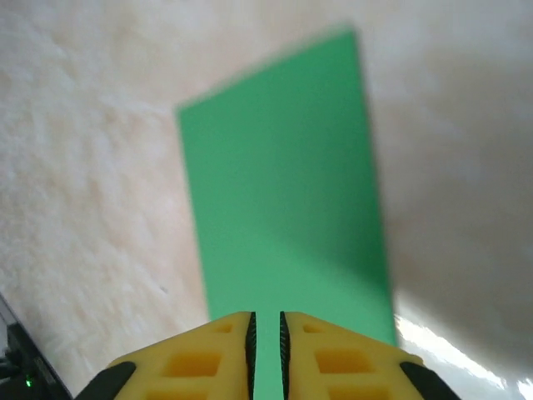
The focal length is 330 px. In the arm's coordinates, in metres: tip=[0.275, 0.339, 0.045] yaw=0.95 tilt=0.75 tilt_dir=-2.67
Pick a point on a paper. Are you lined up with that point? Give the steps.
Paper: pixel (282, 192)
Going straight down, the gripper lands at: (330, 288)
Error right in the image ≈ -0.021 m
Error up in the image ≈ 0.034 m
Image right, in the arm's axes = (cos(yaw), sin(yaw)) = (cos(0.95), sin(0.95)) = (0.582, 0.813)
Image up, in the arm's axes = (-sin(yaw), cos(yaw)) = (-0.813, 0.582)
Move = error right · image right + error up · image up = -0.021 · (0.582, 0.813) + 0.034 · (-0.813, 0.582) = (-0.040, 0.003) m
Goal = tip + move = (0.275, 0.339) + (-0.040, 0.003) = (0.235, 0.342) m
Length of the move = √((-0.040)² + 0.003²) = 0.040 m
Lined up (within 0.02 m)? 0.040 ≥ 0.02, so no
